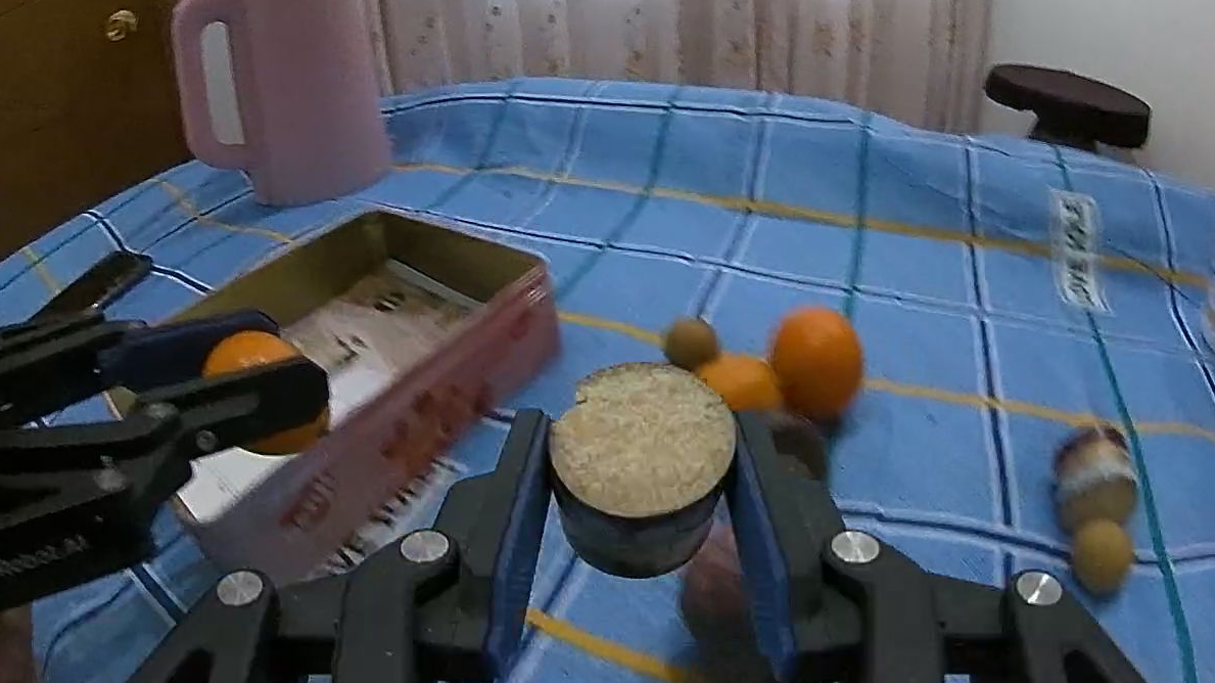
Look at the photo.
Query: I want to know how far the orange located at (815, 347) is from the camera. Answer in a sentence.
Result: Looking through the camera, the orange located at (815, 347) is about 0.243 m away.
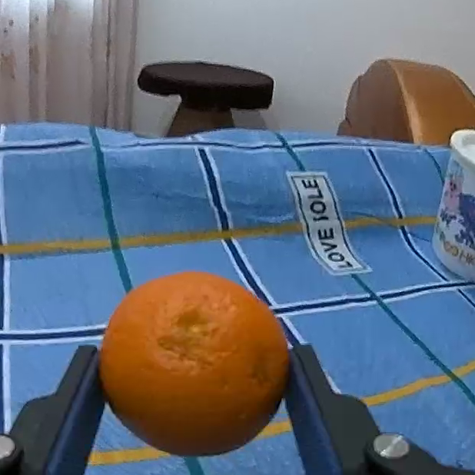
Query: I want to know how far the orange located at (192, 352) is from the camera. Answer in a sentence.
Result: Looking through the camera, the orange located at (192, 352) is about 0.098 m away.
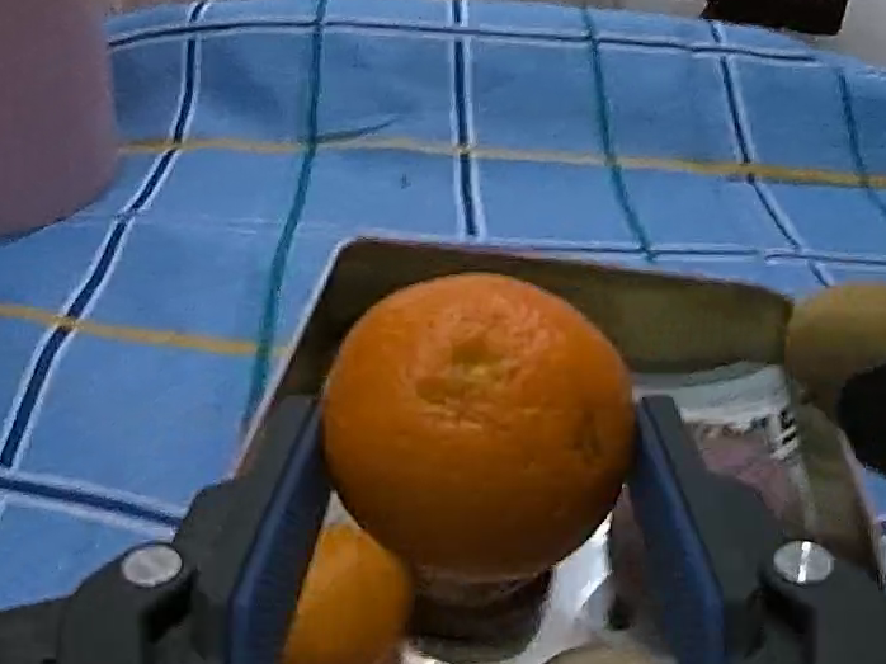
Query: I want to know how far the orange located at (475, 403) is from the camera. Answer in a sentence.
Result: Looking through the camera, the orange located at (475, 403) is about 0.099 m away.
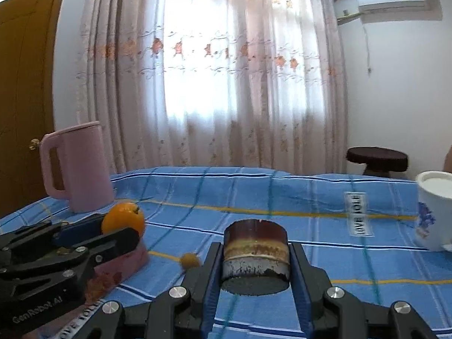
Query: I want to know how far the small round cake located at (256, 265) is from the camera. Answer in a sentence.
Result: Looking through the camera, the small round cake located at (256, 265) is about 0.096 m away.
